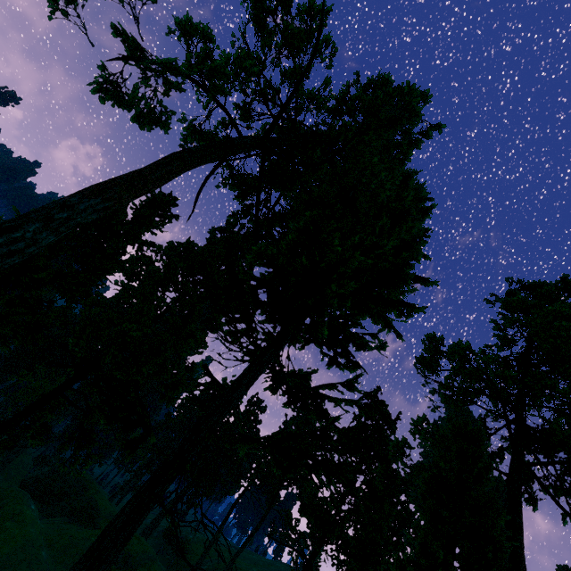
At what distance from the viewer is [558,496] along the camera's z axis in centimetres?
1880

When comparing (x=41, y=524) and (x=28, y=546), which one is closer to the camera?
(x=28, y=546)

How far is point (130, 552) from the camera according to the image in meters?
40.9

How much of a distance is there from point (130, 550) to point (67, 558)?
808 cm

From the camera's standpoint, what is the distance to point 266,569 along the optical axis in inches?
2554

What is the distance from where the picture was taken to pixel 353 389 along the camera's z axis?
2397cm

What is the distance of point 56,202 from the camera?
34.5 ft

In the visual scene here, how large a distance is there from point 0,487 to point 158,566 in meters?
24.7

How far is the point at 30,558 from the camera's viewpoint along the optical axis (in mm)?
31625

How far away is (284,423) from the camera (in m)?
62.9

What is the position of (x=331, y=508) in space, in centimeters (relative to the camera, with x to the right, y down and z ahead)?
(277, 1347, 1720)

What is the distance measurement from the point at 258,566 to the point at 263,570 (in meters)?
5.42

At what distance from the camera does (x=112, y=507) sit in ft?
177

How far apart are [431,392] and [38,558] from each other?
46671 millimetres

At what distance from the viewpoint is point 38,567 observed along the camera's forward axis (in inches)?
1248

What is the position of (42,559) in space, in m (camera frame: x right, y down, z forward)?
(-27.89, 31.47, 32.75)

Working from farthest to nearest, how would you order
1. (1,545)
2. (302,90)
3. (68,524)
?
(68,524), (1,545), (302,90)

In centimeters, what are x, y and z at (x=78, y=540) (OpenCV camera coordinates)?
(-2873, 3544, 3972)

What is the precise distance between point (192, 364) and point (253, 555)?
86430 mm

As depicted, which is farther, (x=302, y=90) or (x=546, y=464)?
(x=302, y=90)

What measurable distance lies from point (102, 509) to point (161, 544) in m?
20.4

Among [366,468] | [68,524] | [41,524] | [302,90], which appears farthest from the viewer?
[68,524]

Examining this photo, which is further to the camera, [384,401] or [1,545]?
[1,545]
